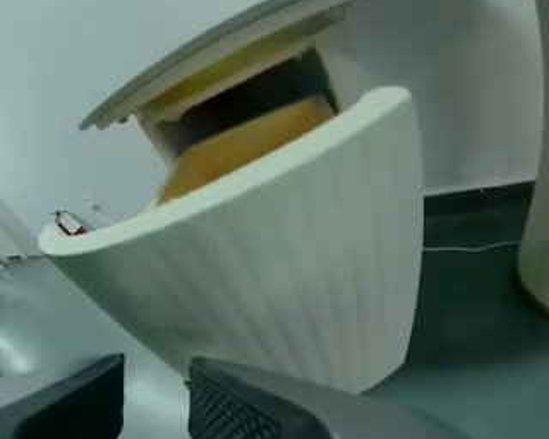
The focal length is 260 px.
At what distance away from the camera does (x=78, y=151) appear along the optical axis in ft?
3.484

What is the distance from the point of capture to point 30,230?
178.9 centimetres

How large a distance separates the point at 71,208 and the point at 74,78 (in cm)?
99.4

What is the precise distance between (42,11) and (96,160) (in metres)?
0.752

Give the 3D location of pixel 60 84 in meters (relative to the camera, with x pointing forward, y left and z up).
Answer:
(0.811, 0.879, 0.643)

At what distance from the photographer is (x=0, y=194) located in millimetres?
1492

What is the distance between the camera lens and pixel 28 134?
1008mm

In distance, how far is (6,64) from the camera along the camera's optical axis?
0.717 metres

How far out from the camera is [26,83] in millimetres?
796

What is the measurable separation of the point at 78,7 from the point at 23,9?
0.340 metres

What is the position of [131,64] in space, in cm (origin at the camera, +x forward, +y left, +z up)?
(76.0, 46.3, 58.1)

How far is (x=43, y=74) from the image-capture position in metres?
0.774

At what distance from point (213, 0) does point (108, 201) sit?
1.157 m

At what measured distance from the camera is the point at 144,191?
3.833 ft

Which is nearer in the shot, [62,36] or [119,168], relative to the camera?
[62,36]

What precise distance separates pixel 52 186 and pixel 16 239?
1.855 metres

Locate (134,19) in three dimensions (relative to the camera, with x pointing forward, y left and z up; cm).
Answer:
(65.4, 39.0, 68.0)

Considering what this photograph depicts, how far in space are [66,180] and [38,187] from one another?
0.408 m

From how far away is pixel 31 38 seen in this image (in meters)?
0.655
